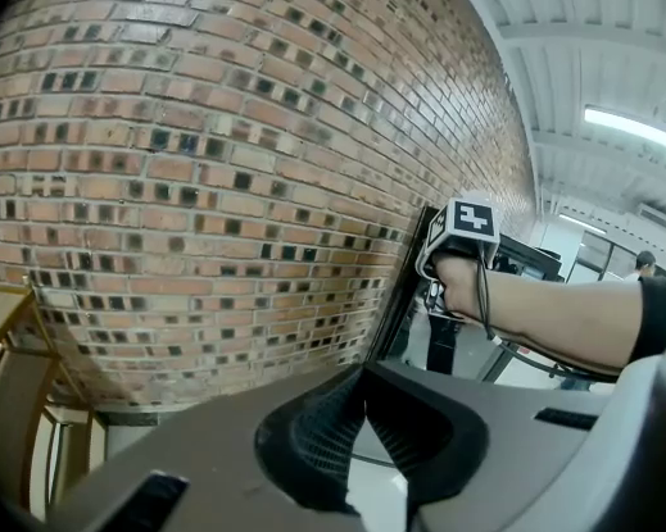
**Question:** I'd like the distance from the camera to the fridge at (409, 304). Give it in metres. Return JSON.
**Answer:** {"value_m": 0.442}

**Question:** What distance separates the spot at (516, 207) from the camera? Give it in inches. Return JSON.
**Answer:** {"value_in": 72.1}

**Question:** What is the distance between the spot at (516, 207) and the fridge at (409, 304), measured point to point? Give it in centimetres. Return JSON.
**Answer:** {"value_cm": 276.6}

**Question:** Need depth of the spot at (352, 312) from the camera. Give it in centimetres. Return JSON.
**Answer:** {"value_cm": 89.2}

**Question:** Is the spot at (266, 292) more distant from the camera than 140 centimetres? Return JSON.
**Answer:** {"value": false}

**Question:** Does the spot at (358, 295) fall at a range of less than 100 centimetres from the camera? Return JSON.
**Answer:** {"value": true}

